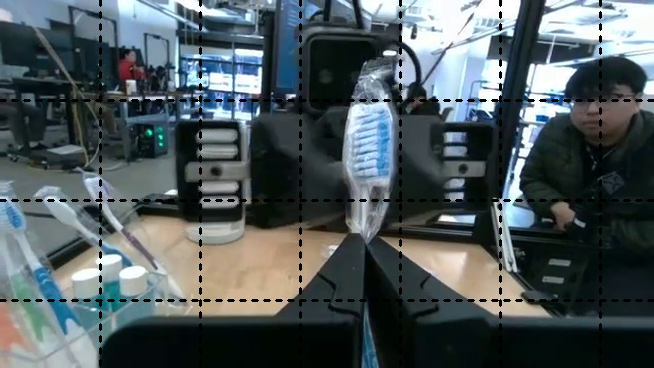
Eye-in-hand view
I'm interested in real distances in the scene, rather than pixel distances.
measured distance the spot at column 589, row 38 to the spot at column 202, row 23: 5.34 metres.
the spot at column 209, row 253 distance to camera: 0.56 metres.
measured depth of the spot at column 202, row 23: 4.70 metres.
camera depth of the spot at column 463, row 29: 4.47 metres.
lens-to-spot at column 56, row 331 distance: 0.27 metres.
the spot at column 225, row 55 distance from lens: 4.76 metres.
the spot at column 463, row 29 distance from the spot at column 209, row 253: 4.95 metres.
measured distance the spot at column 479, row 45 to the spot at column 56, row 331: 5.11 metres.
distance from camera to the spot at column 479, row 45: 4.40 metres.
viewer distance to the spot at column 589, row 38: 4.42 metres.
